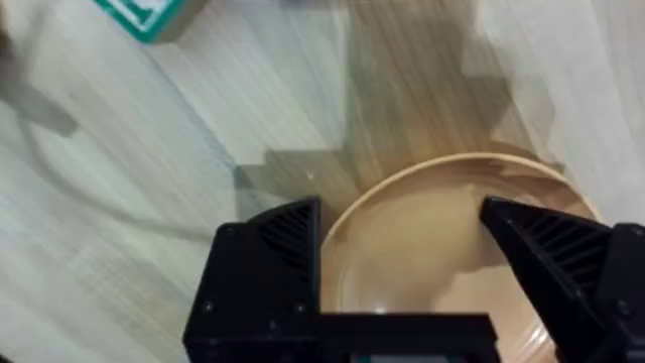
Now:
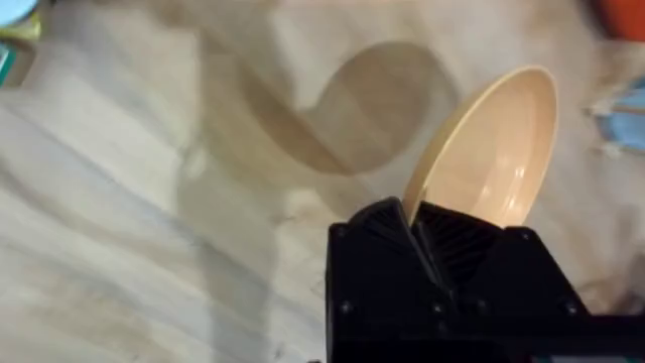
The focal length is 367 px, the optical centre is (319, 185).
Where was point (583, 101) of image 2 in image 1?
out of view
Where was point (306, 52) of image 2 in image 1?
[585, 85]
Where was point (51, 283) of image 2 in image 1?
[139, 296]
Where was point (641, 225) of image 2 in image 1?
out of view
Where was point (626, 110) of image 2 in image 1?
out of view
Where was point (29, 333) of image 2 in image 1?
[102, 340]
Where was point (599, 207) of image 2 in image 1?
out of view
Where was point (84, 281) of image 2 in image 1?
[175, 305]
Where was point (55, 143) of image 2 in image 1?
[192, 134]
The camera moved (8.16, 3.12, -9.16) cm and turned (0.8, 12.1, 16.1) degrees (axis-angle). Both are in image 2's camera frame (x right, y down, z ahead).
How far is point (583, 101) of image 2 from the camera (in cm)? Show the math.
In image 1: out of view, so can't triangulate
Depth by eye ≈ 39.2 cm
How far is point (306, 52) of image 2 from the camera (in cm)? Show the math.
In image 1: (585, 85)
Lens distortion: small
With the camera's turn undone = (585, 85) rotated by (-0.8, -12.1, -16.1) degrees = (450, 49)
Shift in x = 450 - 306 = 144 px
Pixels from centre = 450 - 319 = 131 px
Depth = (focal length * move right - pixels from centre * move ahead) / shift = (367 * 8.16 - 131 * (-9.16)) / 144 = (2994.72 - (-1199.96)) / 144 = 4194.68 / 144 = 29.1 cm
